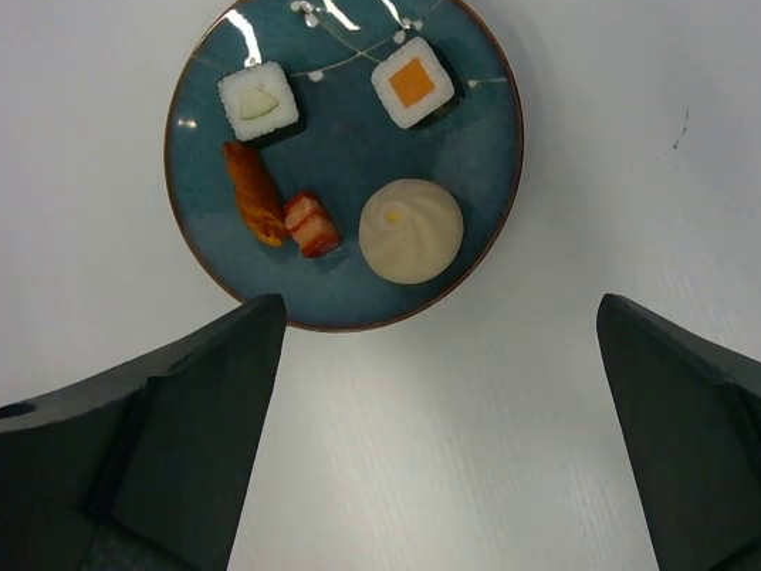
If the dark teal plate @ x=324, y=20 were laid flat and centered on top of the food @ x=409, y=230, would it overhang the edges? Yes.
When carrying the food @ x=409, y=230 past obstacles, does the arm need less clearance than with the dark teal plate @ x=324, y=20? Yes.
